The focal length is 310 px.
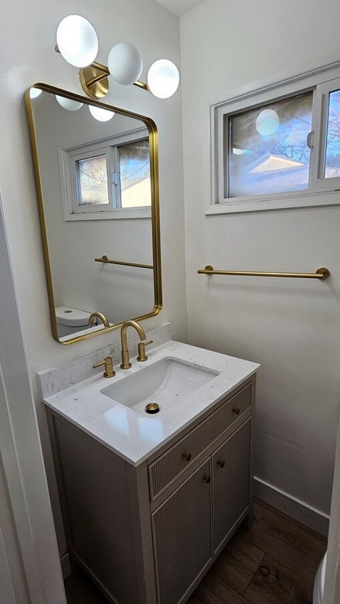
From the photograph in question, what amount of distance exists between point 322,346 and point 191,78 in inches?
54.7

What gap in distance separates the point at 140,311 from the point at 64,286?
435 mm

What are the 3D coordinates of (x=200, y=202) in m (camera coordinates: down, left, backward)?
(-0.51, -0.16, -1.59)

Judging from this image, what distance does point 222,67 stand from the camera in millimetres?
1387

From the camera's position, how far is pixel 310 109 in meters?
1.27

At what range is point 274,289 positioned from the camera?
4.72 feet

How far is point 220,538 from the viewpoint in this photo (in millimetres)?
1307

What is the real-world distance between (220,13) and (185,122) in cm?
43

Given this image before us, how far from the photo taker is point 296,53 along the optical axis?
3.97 feet

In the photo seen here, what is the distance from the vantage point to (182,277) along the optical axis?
5.68 ft

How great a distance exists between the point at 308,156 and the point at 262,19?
58cm

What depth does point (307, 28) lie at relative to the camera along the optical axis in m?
1.17

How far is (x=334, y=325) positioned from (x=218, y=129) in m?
1.03

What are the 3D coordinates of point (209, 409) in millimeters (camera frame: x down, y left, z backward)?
(375, -137, -1093)

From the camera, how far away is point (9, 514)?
74 centimetres

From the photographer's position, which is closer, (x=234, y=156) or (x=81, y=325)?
(x=81, y=325)

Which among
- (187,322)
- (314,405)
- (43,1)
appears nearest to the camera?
(43,1)

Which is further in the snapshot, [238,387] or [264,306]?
[264,306]

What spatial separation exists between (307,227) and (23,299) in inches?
44.6

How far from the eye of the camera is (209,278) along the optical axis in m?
1.65

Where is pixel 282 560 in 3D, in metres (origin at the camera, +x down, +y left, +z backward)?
(1.13, -0.49, -1.38)

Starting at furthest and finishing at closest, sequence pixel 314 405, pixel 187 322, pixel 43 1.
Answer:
pixel 187 322, pixel 314 405, pixel 43 1
